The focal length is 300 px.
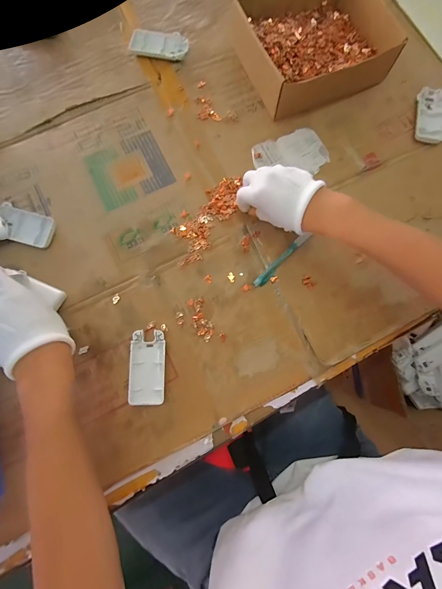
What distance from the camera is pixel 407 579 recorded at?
0.21m

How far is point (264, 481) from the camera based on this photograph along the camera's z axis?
46.2 cm

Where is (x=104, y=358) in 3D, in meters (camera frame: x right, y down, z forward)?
(-0.158, 0.087, 0.400)

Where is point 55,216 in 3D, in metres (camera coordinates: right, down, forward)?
(-0.241, -0.114, 0.430)

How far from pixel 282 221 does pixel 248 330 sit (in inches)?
6.04

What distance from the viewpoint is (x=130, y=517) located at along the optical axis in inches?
19.71

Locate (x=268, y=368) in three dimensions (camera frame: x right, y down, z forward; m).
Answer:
(0.065, 0.102, 0.406)

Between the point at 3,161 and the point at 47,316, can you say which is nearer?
the point at 47,316

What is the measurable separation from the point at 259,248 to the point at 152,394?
0.823 feet

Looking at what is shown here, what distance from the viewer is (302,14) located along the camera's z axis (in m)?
0.49

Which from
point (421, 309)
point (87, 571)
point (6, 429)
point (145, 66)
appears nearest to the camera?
point (87, 571)

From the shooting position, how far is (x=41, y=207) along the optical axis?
0.43 meters

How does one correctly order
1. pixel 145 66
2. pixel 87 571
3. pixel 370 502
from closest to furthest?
pixel 87 571 → pixel 370 502 → pixel 145 66

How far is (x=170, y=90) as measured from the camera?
48.0cm

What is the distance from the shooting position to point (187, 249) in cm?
42.8

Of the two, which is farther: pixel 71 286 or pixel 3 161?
pixel 3 161

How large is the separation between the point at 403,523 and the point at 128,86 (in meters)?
0.66

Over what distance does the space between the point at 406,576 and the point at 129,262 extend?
420 mm

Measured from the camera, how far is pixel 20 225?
41.6cm

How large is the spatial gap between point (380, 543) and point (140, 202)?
47.5cm

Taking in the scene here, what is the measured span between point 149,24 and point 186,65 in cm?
10.6

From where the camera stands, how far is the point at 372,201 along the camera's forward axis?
45.7 cm

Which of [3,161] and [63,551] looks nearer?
[63,551]
